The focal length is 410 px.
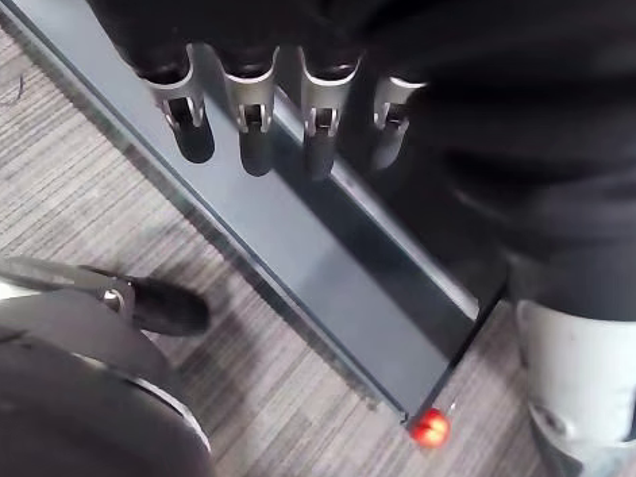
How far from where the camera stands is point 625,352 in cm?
8.5

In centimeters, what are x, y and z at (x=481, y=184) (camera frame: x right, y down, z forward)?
(2.9, -0.9, 7.5)

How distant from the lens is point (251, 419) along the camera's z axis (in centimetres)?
56.7

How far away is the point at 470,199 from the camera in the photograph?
0.080 metres

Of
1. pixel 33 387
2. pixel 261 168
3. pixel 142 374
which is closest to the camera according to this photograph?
pixel 33 387

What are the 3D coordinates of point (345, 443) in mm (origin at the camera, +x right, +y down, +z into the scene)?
(42, 312, 608)

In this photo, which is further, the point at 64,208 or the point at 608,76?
the point at 64,208

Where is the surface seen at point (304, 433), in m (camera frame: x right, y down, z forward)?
(-0.019, 0.287, 0.590)

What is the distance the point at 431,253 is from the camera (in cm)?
55.5

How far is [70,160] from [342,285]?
39.1 cm

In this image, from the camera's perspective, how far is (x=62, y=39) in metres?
0.433

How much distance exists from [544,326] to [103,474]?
11.4cm

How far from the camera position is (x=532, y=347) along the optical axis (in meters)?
0.097

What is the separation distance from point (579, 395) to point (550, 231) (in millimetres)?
52

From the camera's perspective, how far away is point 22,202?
51.1 cm

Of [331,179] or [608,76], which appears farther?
[331,179]

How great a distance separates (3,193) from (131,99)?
0.725 ft

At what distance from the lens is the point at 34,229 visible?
51.1 centimetres

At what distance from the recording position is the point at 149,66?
0.104 m

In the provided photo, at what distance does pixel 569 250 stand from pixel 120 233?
56.7cm

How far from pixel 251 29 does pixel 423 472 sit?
0.722 m

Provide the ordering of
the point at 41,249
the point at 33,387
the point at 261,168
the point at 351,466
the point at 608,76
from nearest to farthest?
the point at 608,76, the point at 33,387, the point at 261,168, the point at 41,249, the point at 351,466

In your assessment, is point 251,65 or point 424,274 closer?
point 251,65
